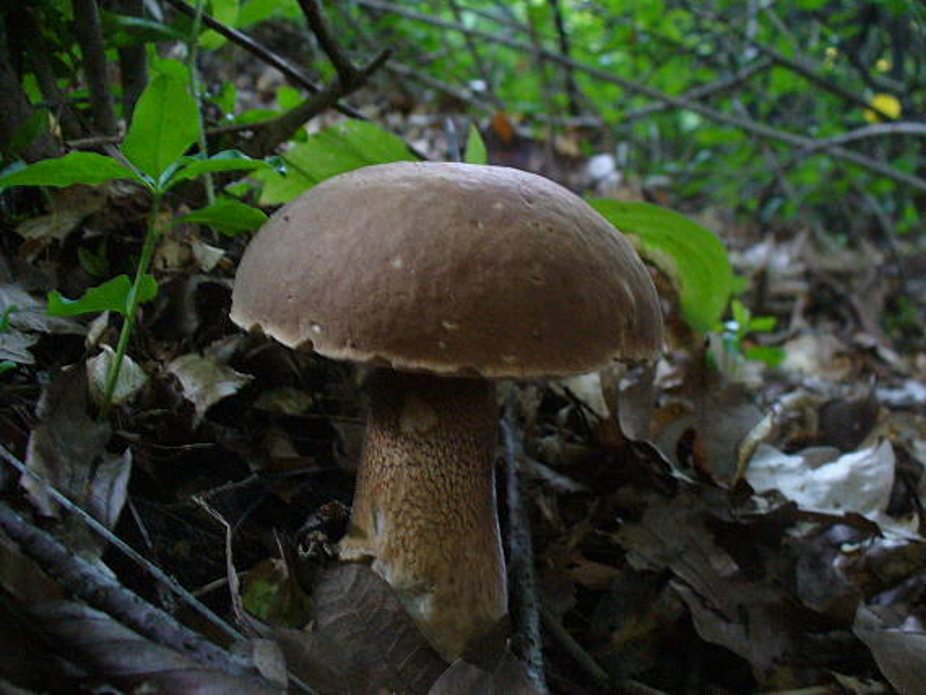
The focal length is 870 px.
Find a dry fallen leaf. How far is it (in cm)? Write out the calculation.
Location: (75, 460)
Edges: (57, 374), (96, 552)
Span in pixels = √((96 − 57)² + (552 − 374)²) = 182 px
True span ≈ 5.1 cm
Depth = focal length × true span ÷ span in pixels = 870 × 5.1 ÷ 182 = 24.4 cm
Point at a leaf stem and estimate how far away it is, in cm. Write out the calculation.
Location: (132, 306)
Edges: (101, 419), (161, 192)
Span in pixels = √((161 − 101)² + (419 − 192)²) = 235 px
True span ≈ 6.5 cm
Depth = focal length × true span ÷ span in pixels = 870 × 6.5 ÷ 235 = 24.1 cm
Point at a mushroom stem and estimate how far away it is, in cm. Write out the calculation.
Location: (432, 504)
Edges: (416, 374), (452, 660)
Span in pixels = √((452 − 416)² + (660 − 374)²) = 288 px
True span ≈ 9.1 cm
Depth = focal length × true span ÷ span in pixels = 870 × 9.1 ÷ 288 = 27.5 cm
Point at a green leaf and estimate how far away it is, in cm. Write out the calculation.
Location: (332, 158)
Edges: (263, 187), (393, 135)
Span in pixels = √((393 − 263)² + (187 − 135)²) = 140 px
True span ≈ 5.2 cm
Depth = focal length × true span ÷ span in pixels = 870 × 5.2 ÷ 140 = 32.3 cm
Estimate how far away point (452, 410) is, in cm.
27.6
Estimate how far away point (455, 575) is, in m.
0.27
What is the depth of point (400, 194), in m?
0.24
